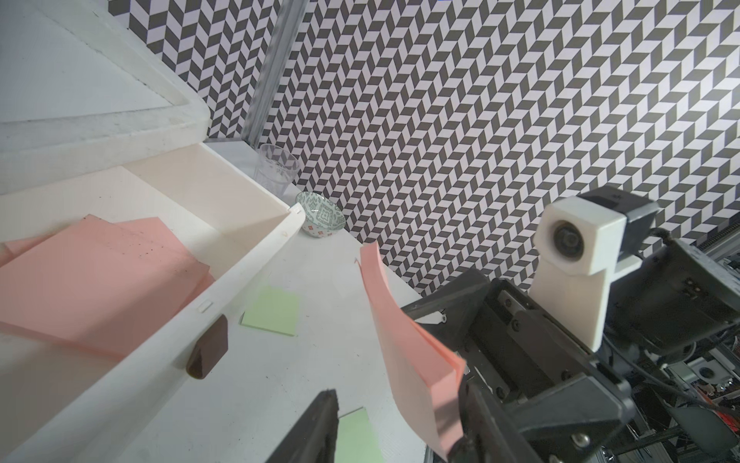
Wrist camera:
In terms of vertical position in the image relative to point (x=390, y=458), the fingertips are further up.
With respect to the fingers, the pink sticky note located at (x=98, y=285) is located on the left.
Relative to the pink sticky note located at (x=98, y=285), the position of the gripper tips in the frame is lower.
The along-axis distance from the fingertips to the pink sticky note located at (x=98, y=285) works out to 7 centimeters.
